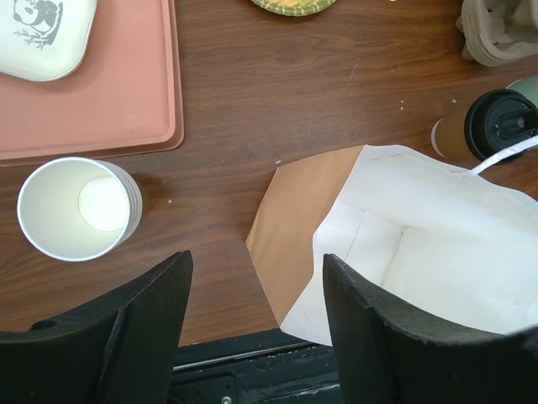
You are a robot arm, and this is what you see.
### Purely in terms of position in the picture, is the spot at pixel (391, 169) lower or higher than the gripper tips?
higher

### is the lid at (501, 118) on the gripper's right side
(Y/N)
Y

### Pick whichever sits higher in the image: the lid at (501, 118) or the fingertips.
the lid at (501, 118)

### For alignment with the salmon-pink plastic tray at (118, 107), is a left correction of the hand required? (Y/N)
Y

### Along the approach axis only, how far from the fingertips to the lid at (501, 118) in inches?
9.5in

